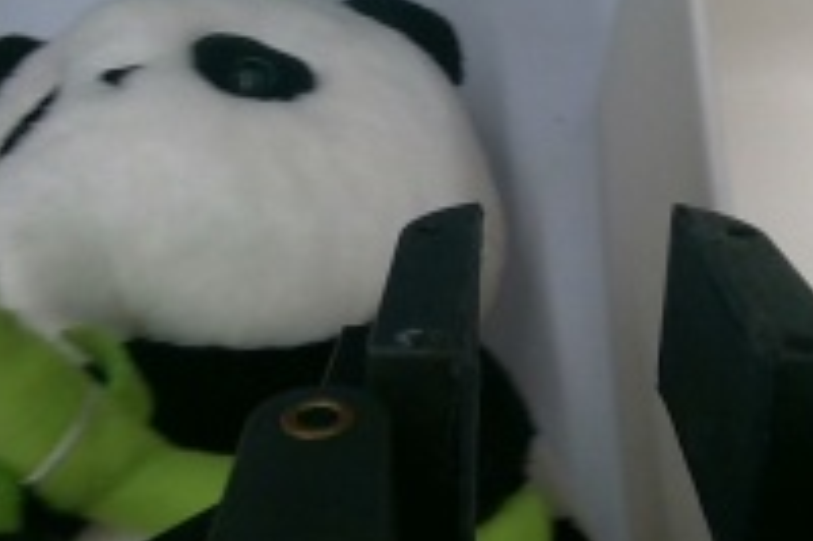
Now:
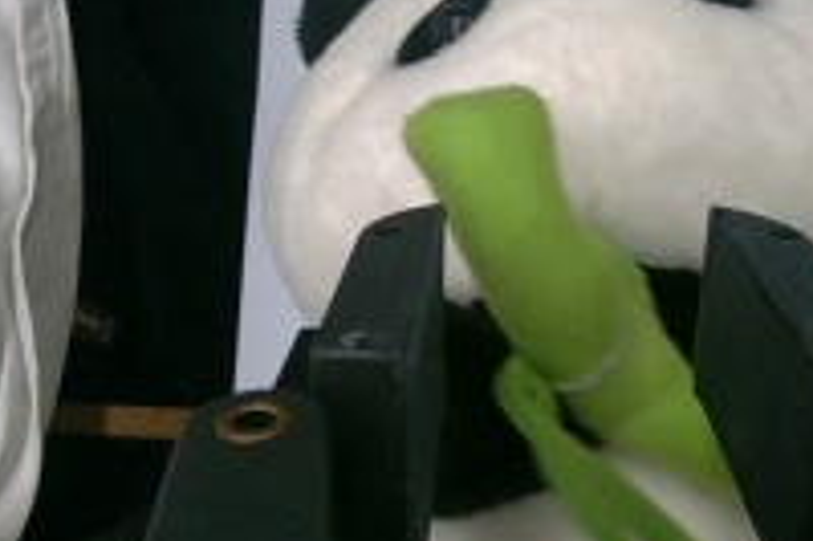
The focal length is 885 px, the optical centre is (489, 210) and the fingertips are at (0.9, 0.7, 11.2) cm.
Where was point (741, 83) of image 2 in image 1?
[252, 176]
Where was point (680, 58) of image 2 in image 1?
[190, 159]
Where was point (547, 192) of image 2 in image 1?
out of view
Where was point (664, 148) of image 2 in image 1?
[171, 243]
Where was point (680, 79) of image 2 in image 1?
[188, 179]
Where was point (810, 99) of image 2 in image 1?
[329, 182]
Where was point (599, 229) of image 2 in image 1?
[128, 321]
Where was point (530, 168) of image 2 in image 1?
out of view
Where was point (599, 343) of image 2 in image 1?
[42, 441]
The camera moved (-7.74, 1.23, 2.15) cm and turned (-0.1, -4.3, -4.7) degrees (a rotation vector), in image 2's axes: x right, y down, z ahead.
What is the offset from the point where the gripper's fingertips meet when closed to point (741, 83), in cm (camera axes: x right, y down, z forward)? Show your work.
Same point in image 1: (252, 176)
Lens distortion: small
Corrected for the turn = (252, 176) rotated by (0.1, 4.3, 4.7) degrees = (325, 159)
Shift in x = 325 - 741 = -416 px
Pixels from centre = 325 - 489 = -164 px
Depth = (focal length * move right - pixels from centre * move ahead) / shift = (885 * (-7.74) - (-164) * 2.15) / (-416) = (-6849.9 - (-352.6)) / (-416) = -6497.3 / (-416) = 15.6 cm
Right of the camera = (x - centre x) * depth / focal length = (741 - 489) * 15.6 / 885 = 4.4 cm
Down from the camera = (y - centre y) * depth / focal length = (83 - 210) * 15.6 / 885 = -2.2 cm
Offset = (right, down, depth) - fingertips = (4.4, -2.2, 15.6) - (0.9, 0.7, 11.2) = (3.5, -2.9, 4.4) cm
If I closed now, would that point be between the fingertips? no
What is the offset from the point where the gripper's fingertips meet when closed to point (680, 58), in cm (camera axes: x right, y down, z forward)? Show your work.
Same point in image 1: (190, 159)
Lens distortion: small
Corrected for the turn = (190, 159) rotated by (0.1, 4.3, 4.7) degrees = (267, 137)
Shift in x = 267 - 680 = -413 px
Pixels from centre = 267 - 489 = -222 px
Depth = (focal length * move right - pixels from centre * move ahead) / shift = (885 * (-7.74) - (-222) * 2.15) / (-413) = (-6849.9 - (-477.3)) / (-413) = -6372.6 / (-413) = 15.4 cm
Right of the camera = (x - centre x) * depth / focal length = (680 - 489) * 15.4 / 885 = 3.3 cm
Down from the camera = (y - centre y) * depth / focal length = (58 - 210) * 15.4 / 885 = -2.6 cm
Offset = (right, down, depth) - fingertips = (3.3, -2.6, 15.4) - (0.9, 0.7, 11.2) = (2.4, -3.3, 4.2) cm
If I closed now, would that point be between the fingertips? no
